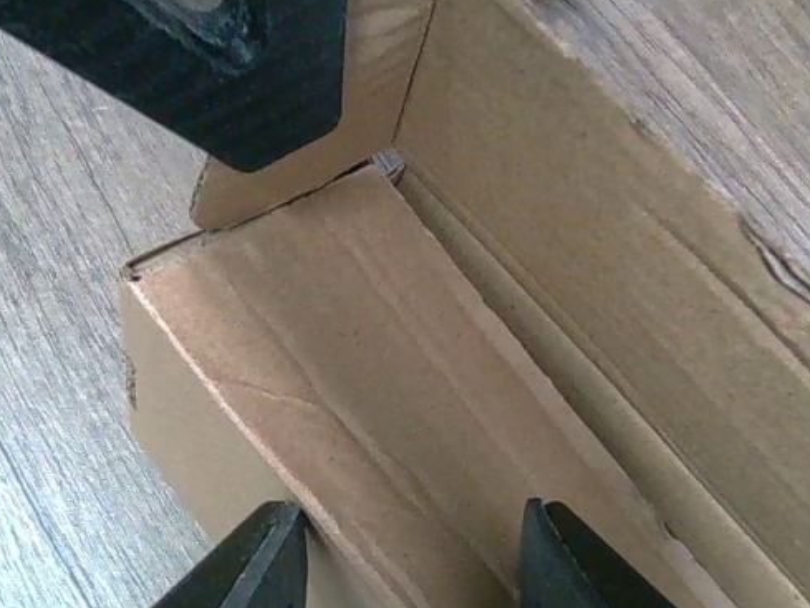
In the gripper's camera frame, the direction toward the box @ (x=549, y=320) is up.
The box @ (x=549, y=320) lies ahead of the gripper tips, along the gripper axis, by 3 cm.
